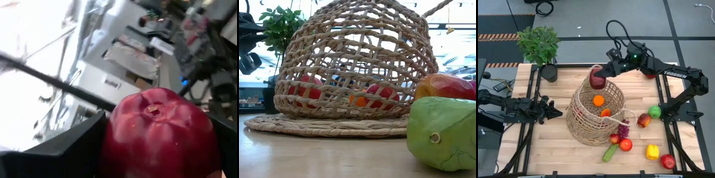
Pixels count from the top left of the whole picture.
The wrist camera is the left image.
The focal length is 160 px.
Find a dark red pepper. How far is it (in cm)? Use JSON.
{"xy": [158, 133], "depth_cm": 7.3}
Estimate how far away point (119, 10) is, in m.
4.440
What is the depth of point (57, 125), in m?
4.489
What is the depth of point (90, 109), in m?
5.038
